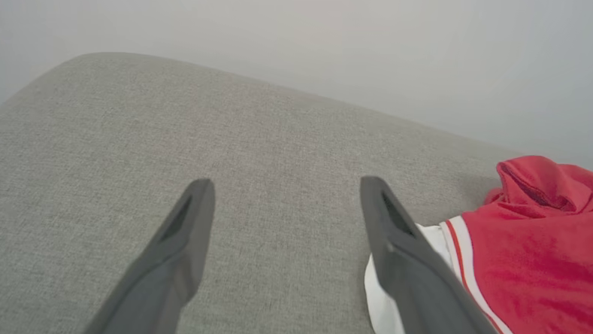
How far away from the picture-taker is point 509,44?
22.60 inches

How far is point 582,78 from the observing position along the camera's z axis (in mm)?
603

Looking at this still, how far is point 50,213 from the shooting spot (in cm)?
24.9

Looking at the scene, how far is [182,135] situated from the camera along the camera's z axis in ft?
1.083

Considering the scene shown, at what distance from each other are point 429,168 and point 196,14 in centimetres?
44.5

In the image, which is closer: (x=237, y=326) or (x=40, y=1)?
(x=237, y=326)

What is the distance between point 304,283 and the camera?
0.812ft

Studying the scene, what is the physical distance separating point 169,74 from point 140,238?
233mm

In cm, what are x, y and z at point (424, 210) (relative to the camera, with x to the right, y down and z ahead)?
(10.9, 3.7, 32.1)

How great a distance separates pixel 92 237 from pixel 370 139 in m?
0.268

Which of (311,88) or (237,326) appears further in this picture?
(311,88)

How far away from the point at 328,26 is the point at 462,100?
0.277 metres

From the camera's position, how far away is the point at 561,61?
585 millimetres

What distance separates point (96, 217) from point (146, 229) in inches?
1.41

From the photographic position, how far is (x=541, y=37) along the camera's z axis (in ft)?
1.841

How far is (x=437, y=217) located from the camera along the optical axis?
0.318 metres

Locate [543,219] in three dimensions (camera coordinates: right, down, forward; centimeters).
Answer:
(18.3, 3.9, 27.7)

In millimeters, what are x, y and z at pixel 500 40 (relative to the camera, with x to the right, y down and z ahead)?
(325, -201, 570)

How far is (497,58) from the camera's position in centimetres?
59.2

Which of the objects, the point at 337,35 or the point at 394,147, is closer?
the point at 394,147

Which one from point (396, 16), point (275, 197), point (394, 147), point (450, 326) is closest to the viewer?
point (450, 326)

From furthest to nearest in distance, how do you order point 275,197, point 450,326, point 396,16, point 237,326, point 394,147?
point 396,16 → point 394,147 → point 275,197 → point 237,326 → point 450,326

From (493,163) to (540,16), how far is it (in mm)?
302
